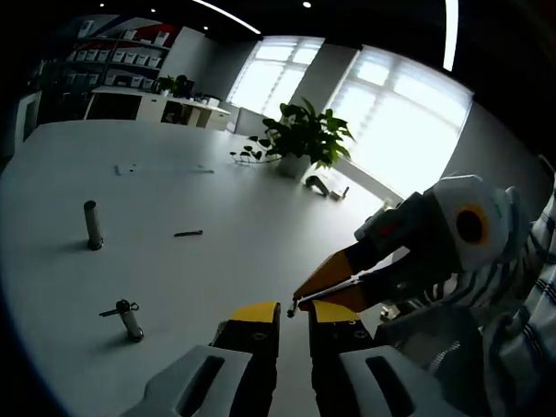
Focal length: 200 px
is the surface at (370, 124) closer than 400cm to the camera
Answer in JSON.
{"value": true}
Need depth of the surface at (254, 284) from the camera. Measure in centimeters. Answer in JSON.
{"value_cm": 27.2}
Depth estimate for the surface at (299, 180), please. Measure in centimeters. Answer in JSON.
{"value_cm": 89.7}
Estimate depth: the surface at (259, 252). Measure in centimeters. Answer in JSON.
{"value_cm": 34.3}
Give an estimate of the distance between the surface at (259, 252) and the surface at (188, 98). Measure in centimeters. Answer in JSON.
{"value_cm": 367.9}
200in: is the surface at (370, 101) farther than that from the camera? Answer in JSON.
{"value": false}
